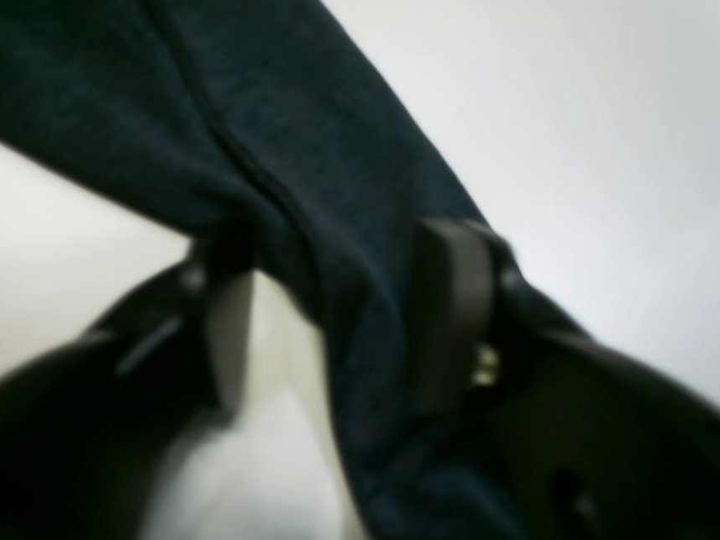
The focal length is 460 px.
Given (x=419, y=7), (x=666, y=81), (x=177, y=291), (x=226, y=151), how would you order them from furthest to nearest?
1. (x=666, y=81)
2. (x=419, y=7)
3. (x=226, y=151)
4. (x=177, y=291)

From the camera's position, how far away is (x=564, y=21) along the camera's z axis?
0.184 meters

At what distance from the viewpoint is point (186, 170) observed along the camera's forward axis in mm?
101

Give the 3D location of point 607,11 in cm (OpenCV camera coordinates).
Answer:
(10.5, -10.9, 19.9)

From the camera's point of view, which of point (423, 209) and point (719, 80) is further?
point (719, 80)

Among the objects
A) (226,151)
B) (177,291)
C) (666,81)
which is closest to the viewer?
(177,291)

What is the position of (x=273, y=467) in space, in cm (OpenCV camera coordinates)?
(-2.2, 4.9, 11.1)

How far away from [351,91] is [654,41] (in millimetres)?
174

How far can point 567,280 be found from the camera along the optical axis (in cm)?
16.9

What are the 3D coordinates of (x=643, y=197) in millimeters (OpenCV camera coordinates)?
(118, -30, 197)

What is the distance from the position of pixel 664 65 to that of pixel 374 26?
6.19 inches

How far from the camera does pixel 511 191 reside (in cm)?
16.0

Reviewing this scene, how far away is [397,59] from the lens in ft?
0.468

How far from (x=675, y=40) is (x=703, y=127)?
0.043 m

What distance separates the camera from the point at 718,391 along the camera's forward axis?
20.7cm

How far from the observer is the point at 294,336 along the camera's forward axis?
0.110 meters

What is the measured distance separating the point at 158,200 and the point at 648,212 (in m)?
0.192

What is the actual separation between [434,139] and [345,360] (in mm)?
78

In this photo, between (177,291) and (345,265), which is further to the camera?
(345,265)

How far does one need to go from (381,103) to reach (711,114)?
0.202 metres

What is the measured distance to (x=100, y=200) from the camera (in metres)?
0.094

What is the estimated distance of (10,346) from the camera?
0.286 feet
